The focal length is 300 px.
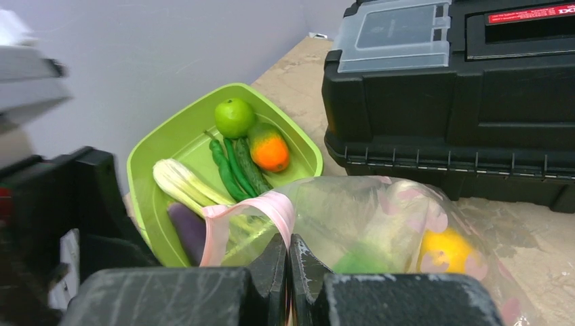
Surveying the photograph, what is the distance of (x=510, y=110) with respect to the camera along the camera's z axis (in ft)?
0.841

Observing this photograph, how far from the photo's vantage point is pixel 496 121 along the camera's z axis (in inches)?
10.54

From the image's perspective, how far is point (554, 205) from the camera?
0.338 m

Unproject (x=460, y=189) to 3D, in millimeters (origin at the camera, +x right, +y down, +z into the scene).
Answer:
(207, 28, 361)

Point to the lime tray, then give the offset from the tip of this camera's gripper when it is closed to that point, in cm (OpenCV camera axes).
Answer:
(146, 153), offset (-28.8, -6.3, 43.3)

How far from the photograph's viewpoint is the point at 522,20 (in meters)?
0.266

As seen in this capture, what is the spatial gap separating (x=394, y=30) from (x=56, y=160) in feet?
1.050

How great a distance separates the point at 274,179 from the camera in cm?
50.9

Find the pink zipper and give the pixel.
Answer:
(279, 206)

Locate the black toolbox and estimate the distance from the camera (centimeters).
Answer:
[474, 88], 25.2 centimeters

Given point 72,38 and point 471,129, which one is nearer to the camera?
point 471,129

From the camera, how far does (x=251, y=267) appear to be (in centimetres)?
9.1

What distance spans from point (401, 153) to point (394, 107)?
5.7 centimetres

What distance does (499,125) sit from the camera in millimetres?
269

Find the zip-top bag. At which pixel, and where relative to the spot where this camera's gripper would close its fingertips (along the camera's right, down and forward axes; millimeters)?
(369, 221), offset (74, 15, 128)

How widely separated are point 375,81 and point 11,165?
270 mm

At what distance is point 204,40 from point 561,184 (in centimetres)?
64.1

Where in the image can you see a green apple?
[235,117]

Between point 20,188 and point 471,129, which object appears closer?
point 20,188

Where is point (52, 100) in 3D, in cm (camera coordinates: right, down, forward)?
(-9.6, -2.6, 11.6)

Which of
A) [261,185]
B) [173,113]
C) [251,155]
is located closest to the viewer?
[261,185]

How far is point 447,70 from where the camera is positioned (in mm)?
256
